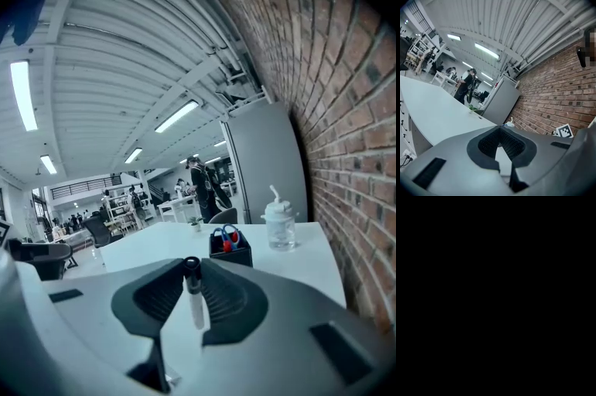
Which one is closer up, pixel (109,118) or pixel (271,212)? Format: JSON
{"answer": "pixel (271,212)"}
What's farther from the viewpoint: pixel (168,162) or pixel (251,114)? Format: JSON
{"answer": "pixel (168,162)"}
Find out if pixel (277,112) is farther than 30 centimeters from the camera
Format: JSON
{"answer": true}
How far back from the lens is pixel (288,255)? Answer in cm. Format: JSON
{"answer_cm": 29.1}
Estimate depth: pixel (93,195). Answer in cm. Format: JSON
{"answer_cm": 403.0}
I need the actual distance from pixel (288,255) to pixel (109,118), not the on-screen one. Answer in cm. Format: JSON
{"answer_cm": 329.4}
